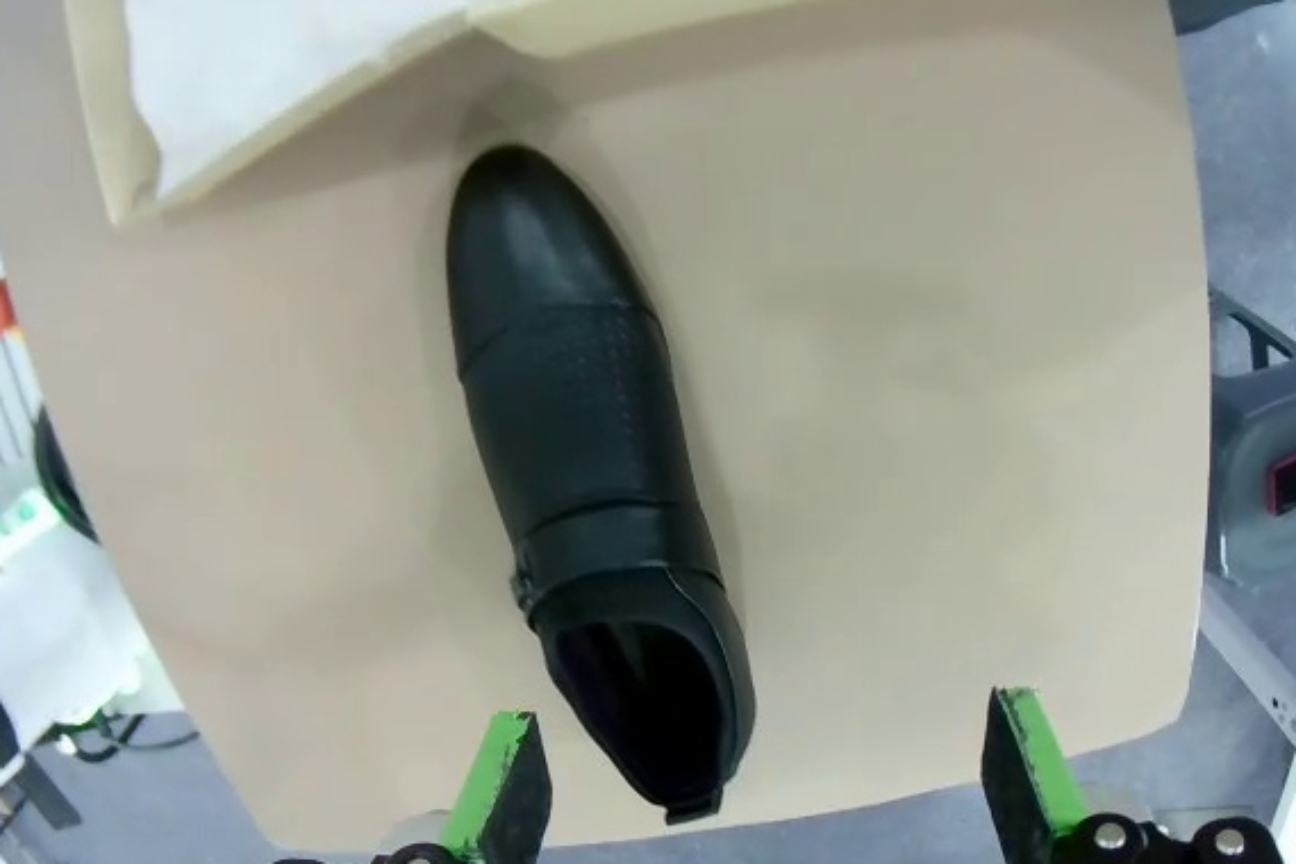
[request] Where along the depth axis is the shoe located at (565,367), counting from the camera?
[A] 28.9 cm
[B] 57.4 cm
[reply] A
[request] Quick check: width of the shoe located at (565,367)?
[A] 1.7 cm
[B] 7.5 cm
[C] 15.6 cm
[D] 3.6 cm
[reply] B
